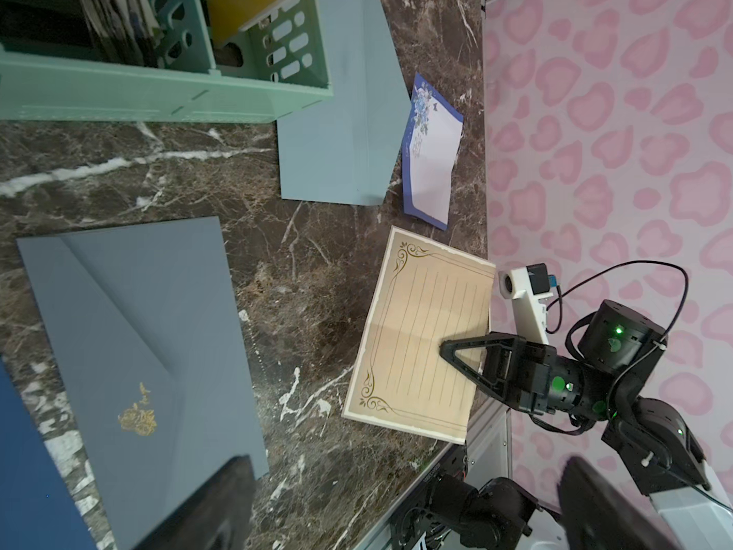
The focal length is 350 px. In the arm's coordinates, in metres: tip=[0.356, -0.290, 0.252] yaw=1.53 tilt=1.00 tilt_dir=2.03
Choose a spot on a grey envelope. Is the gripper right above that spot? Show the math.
Grey envelope: pixel (131, 288)
Going straight down, the gripper lands at: (125, 347)
Offset right in the picture ≈ 0.004 m
Offset up in the picture ≈ 0.036 m
Picture right, in the arm's axes = (cos(yaw), sin(yaw)) = (cos(1.53), sin(1.53)) = (0.041, 0.999)
Picture up, in the arm's axes = (-sin(yaw), cos(yaw)) = (-0.999, 0.041)
Move = offset right × picture right + offset up × picture up = 0.004 × (0.041, 0.999) + 0.036 × (-0.999, 0.041) = (-0.036, 0.005) m
Goal = tip + move = (0.356, -0.290) + (-0.036, 0.005) = (0.320, -0.285) m
Length of the move = √((-0.036)² + 0.005²) = 0.036 m
Lined up (within 0.02 m)? 0.036 ≥ 0.02, so no
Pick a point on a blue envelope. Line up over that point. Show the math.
Blue envelope: pixel (337, 139)
Going straight down, the gripper lands at: (125, 347)
Offset right in the picture ≈ 0.175 m
Offset up in the picture ≈ 0.168 m
Picture right, in the arm's axes = (cos(yaw), sin(yaw)) = (cos(1.53), sin(1.53)) = (0.041, 0.999)
Picture up, in the arm's axes = (-sin(yaw), cos(yaw)) = (-0.999, 0.041)
Move = offset right × picture right + offset up × picture up = 0.175 × (0.041, 0.999) + 0.168 × (-0.999, 0.041) = (-0.161, 0.182) m
Goal = tip + move = (0.356, -0.290) + (-0.161, 0.182) = (0.195, -0.108) m
Length of the move = √((-0.161)² + 0.182²) = 0.243 m
Lined up already (within 0.02 m)? 0.243 ≥ 0.02, so no
